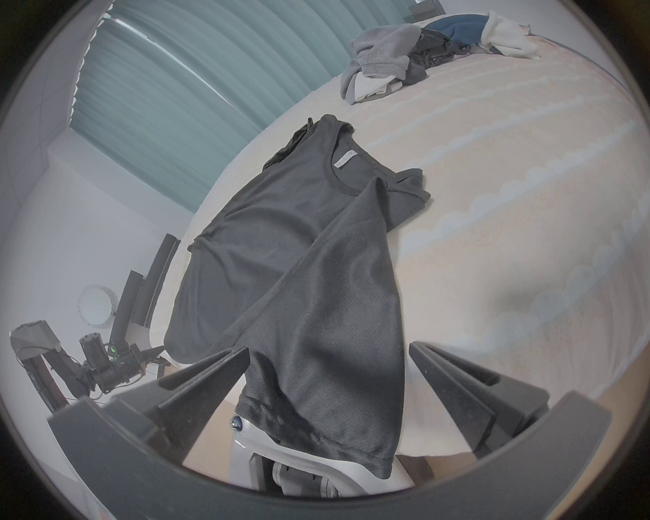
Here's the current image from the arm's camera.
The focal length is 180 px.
I want the one farther from the camera, pixel x=476, y=214 or pixel x=177, y=282.
a. pixel x=177, y=282 b. pixel x=476, y=214
a
Which is closer: pixel x=467, y=205, pixel x=450, y=133?
a. pixel x=450, y=133 b. pixel x=467, y=205
b
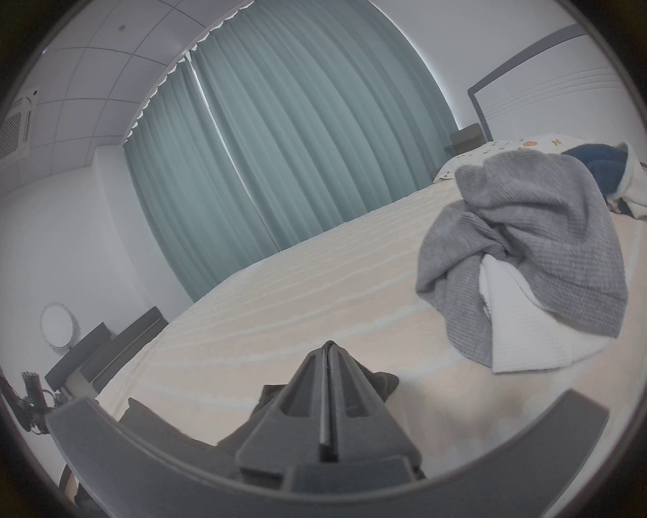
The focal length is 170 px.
I want the one farther from the camera, pixel x=346, y=117 or pixel x=434, y=364.
a. pixel x=434, y=364 b. pixel x=346, y=117
b
Which is closer: pixel x=471, y=193, pixel x=402, y=111?
a. pixel x=402, y=111 b. pixel x=471, y=193
b
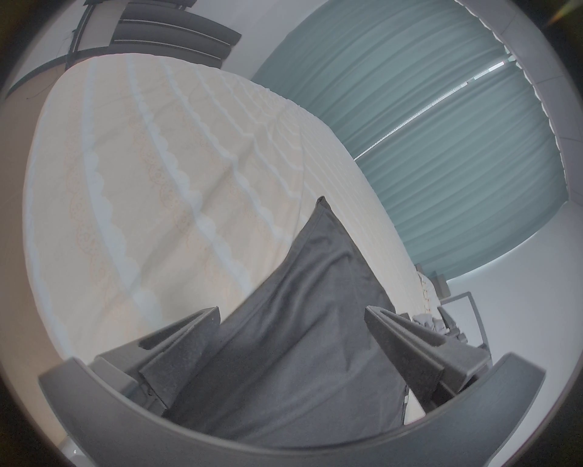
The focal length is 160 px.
I want the one farther from the camera, pixel x=414, y=115 or pixel x=261, y=231.
a. pixel x=414, y=115 b. pixel x=261, y=231
a
Which is closer: pixel x=355, y=150, pixel x=183, y=306?
a. pixel x=183, y=306 b. pixel x=355, y=150
a
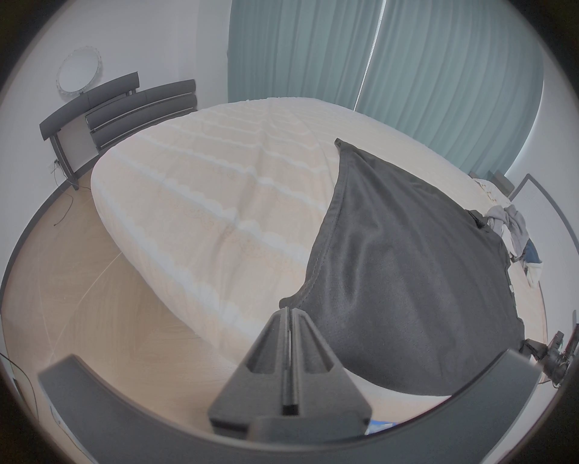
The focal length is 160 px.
I want the one farther from the camera, pixel x=359, y=173 or pixel x=283, y=127.
a. pixel x=359, y=173 b. pixel x=283, y=127
b
Which is closer: pixel x=384, y=267, pixel x=365, y=223?
a. pixel x=384, y=267 b. pixel x=365, y=223
a
